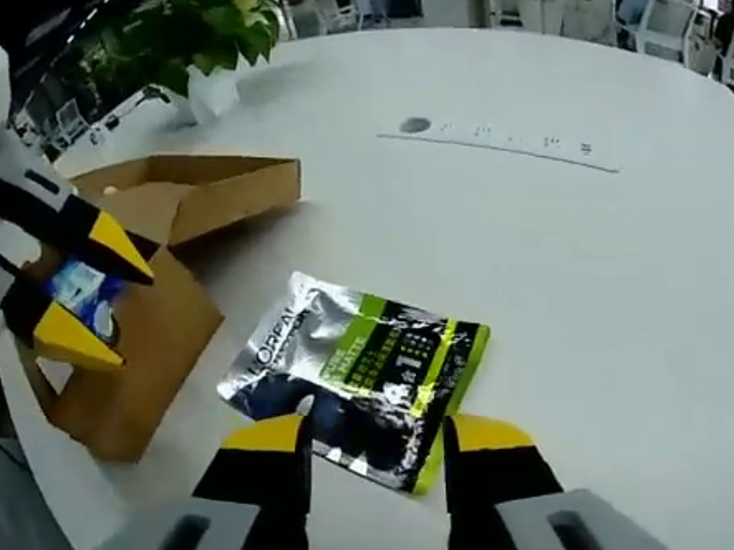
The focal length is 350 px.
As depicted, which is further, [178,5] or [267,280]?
[178,5]

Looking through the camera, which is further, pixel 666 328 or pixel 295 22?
pixel 295 22

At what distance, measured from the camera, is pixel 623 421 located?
160mm

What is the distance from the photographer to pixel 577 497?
53 millimetres

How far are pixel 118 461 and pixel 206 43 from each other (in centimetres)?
61.7

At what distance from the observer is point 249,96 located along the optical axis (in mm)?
637

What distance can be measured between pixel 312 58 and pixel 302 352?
2.525 ft

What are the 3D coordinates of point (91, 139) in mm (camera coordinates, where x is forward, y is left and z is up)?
(848, 942, 448)

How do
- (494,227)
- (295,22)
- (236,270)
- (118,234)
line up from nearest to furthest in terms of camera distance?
(118,234)
(494,227)
(236,270)
(295,22)

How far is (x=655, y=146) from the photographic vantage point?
30.6cm

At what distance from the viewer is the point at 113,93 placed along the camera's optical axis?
6.793ft

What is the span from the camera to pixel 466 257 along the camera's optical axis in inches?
10.48

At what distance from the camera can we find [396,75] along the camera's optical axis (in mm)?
540

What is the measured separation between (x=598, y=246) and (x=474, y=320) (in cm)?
13.1

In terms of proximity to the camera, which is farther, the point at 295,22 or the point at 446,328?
the point at 295,22

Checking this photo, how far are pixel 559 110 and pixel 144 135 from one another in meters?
0.891

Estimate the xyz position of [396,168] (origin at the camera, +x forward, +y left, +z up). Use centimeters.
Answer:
(35.8, -3.1, 11.3)

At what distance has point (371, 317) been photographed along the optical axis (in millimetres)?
248

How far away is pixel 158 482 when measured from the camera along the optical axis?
192mm

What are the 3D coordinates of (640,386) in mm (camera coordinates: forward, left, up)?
(169, -179, -76)

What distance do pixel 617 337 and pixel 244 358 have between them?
27.1 centimetres

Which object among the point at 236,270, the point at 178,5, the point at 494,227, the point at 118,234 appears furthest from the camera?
the point at 178,5

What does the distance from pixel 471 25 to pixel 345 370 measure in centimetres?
311.1
